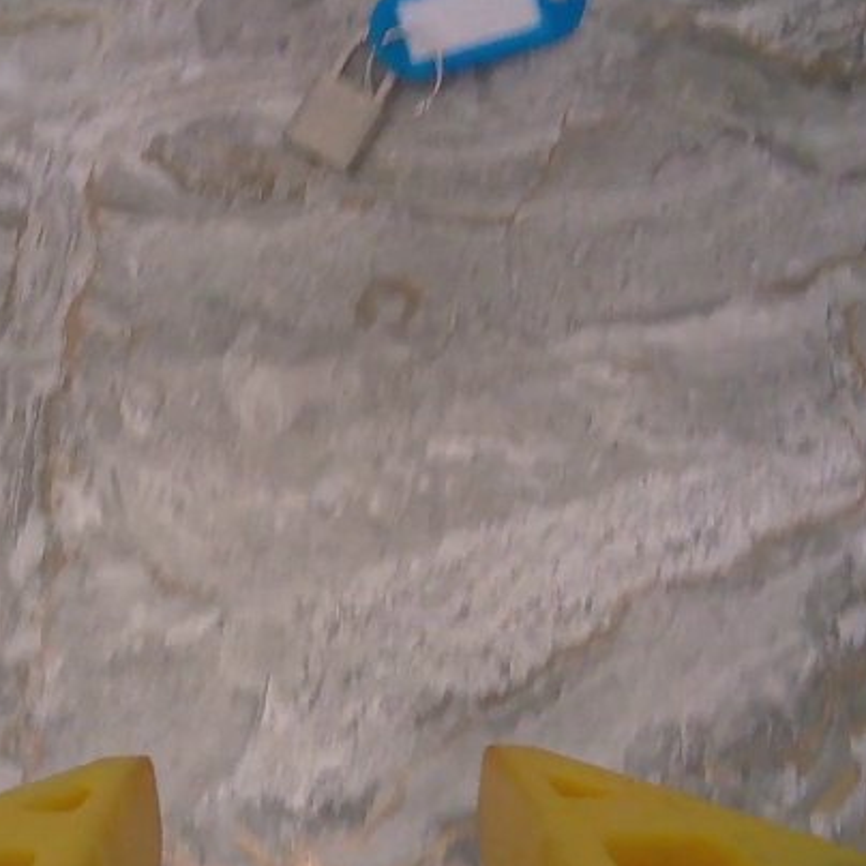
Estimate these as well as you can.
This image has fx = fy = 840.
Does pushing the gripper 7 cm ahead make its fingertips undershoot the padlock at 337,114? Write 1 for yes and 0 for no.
1
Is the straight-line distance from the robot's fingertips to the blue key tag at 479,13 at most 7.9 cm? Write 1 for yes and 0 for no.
0
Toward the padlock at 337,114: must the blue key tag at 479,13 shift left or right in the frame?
left
